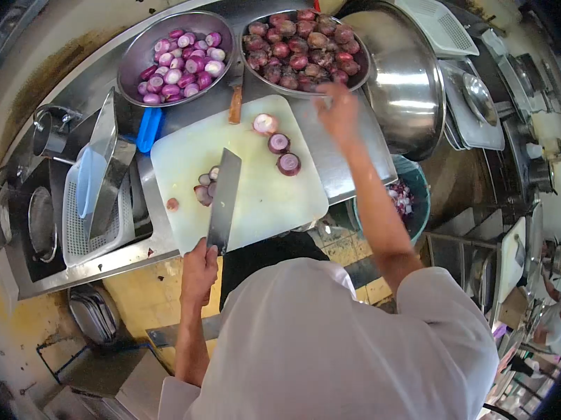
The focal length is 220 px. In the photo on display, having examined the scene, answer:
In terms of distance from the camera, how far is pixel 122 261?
52.6 centimetres

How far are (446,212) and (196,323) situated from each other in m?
1.879

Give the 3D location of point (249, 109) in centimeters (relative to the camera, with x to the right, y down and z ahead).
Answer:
(-7.7, -25.4, 49.5)

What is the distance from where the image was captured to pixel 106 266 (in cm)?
52.5

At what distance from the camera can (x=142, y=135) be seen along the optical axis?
463 millimetres

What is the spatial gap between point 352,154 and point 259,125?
0.239 metres

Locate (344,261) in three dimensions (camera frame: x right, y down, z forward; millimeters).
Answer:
(461, 368, 1478)

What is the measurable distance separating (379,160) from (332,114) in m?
0.286

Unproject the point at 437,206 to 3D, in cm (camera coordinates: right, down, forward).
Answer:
(133.2, -3.1, 147.6)

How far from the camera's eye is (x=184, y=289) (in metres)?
0.352

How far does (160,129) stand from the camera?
0.486m

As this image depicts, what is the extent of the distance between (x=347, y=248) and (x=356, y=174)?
1.267m

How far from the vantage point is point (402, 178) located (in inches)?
40.37

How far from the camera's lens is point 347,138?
13.46 inches

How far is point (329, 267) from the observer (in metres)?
0.474

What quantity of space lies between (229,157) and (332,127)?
221 millimetres

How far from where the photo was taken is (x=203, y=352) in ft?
1.091

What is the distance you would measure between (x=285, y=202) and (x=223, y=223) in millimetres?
154
